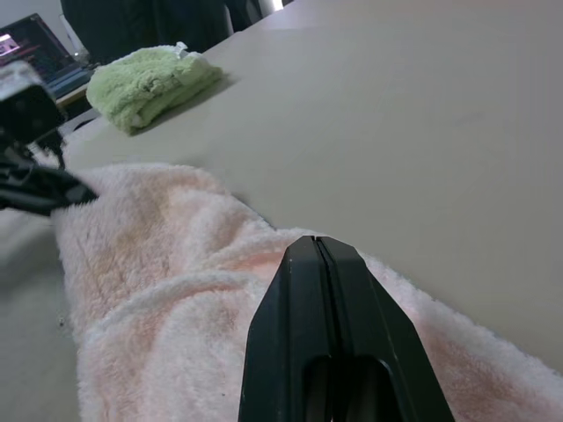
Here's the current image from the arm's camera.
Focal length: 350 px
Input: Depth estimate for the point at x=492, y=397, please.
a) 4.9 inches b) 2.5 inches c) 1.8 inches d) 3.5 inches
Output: d
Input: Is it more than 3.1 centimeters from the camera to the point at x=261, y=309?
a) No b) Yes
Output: b
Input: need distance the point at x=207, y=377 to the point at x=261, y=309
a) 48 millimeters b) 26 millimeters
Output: a
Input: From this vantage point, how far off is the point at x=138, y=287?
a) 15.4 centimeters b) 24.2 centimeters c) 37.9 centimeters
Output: a
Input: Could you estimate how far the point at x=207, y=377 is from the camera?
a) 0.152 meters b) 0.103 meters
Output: b
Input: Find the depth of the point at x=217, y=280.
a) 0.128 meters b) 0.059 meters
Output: a
